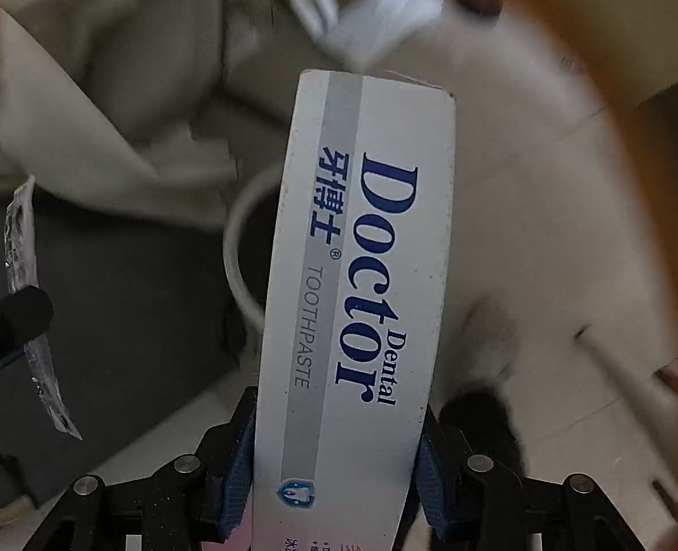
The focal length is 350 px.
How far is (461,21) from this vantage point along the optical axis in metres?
0.54

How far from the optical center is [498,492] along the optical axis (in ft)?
0.20

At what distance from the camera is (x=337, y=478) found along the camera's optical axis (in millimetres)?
88

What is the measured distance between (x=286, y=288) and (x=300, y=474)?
0.171 ft

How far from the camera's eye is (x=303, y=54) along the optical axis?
0.63 meters

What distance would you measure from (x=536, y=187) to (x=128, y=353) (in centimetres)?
74.9

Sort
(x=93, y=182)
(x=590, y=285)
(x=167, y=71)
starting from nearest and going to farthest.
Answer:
1. (x=167, y=71)
2. (x=93, y=182)
3. (x=590, y=285)

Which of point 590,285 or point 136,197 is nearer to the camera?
point 136,197

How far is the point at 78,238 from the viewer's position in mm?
412

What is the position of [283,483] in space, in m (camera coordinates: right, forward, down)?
(-0.016, 0.087, 0.058)

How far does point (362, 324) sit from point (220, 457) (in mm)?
49

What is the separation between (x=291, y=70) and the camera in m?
0.64

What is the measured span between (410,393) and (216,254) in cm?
70.8

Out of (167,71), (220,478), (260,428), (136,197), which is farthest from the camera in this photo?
(136,197)

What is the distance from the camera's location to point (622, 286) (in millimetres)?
542

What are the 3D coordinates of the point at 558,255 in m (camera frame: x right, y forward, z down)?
(0.411, 0.574, -0.045)

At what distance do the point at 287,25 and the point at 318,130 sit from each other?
2.432 ft

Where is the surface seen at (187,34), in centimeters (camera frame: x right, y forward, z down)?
(-14.9, 27.5, -24.8)

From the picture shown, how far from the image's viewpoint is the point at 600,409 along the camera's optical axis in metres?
0.58

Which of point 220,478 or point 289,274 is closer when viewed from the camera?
point 220,478

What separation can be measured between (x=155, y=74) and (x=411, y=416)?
0.38 metres

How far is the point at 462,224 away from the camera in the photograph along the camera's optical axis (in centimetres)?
61.5

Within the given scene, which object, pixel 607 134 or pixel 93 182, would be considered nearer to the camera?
pixel 93 182
